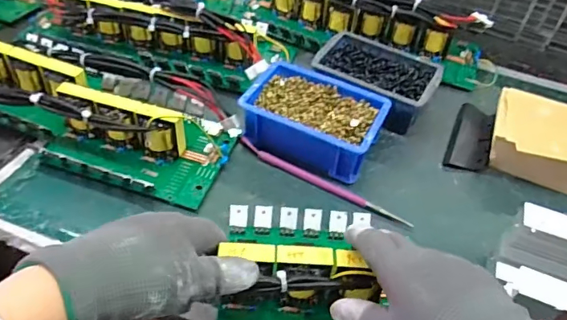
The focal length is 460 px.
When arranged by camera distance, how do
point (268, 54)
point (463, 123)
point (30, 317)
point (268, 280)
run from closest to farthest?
point (30, 317) → point (268, 280) → point (463, 123) → point (268, 54)

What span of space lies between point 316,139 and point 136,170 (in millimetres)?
188

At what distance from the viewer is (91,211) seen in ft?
1.474

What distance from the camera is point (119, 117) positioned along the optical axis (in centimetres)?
46.9

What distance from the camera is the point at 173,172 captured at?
0.482 m

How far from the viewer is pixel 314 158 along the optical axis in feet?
1.631

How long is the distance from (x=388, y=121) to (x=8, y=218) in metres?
0.416

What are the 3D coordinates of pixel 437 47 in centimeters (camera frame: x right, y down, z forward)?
(21.4, -15.7, 64.7)

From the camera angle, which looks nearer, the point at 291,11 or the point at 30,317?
the point at 30,317

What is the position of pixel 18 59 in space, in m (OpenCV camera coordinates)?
(-0.293, -0.111, 0.513)

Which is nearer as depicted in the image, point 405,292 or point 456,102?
point 405,292

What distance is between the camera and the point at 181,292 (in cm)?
28.7

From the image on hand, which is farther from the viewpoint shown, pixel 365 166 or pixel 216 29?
pixel 216 29

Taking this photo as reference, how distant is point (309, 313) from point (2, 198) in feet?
1.037

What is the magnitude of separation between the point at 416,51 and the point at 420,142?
7.05 inches

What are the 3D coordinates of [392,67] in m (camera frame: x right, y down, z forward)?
(0.137, -0.117, 0.583)

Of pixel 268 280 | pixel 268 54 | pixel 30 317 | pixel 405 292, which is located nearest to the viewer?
pixel 30 317

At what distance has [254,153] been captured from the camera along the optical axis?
0.514 metres

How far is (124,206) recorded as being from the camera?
1.493 ft

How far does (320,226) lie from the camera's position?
0.437 meters

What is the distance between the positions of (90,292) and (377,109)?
0.358 metres

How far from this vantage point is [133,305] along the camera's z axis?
0.262 metres

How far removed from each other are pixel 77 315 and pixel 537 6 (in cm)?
71.2
